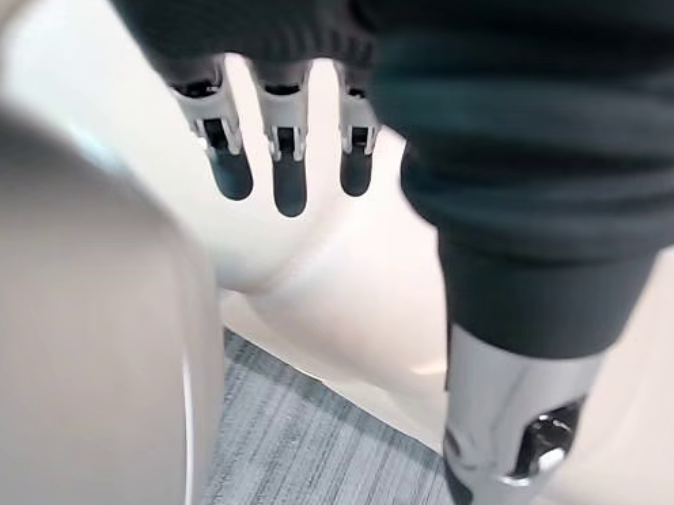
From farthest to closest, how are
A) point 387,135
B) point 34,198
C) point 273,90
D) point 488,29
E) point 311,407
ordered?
point 311,407
point 387,135
point 34,198
point 273,90
point 488,29

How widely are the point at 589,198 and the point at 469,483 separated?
5.6 centimetres

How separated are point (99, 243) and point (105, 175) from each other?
33 millimetres

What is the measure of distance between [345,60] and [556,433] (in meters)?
0.071

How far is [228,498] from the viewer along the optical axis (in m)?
0.577

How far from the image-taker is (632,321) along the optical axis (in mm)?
384

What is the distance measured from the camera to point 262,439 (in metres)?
0.617

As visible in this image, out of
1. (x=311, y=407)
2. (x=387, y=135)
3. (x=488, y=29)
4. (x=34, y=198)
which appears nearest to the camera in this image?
(x=488, y=29)

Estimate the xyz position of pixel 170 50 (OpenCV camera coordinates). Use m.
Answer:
(-0.029, -0.035, 0.076)

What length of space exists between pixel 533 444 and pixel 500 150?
48mm

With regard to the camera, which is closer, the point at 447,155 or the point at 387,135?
the point at 447,155

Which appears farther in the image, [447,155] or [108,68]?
[108,68]

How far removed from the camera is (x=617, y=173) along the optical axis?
50mm

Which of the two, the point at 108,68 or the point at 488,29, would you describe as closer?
the point at 488,29

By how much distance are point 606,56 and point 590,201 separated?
16 millimetres

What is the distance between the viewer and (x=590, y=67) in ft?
0.147

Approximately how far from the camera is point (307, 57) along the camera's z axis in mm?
75

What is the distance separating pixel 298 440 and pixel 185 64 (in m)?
0.658

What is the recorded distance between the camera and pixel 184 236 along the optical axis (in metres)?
0.225

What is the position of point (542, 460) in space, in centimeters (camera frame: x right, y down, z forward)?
(3.5, 3.5, 6.7)

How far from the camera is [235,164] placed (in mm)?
159

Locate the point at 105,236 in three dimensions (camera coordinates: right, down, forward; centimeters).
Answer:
(-11.6, -0.7, 20.9)

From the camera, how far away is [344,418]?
699mm
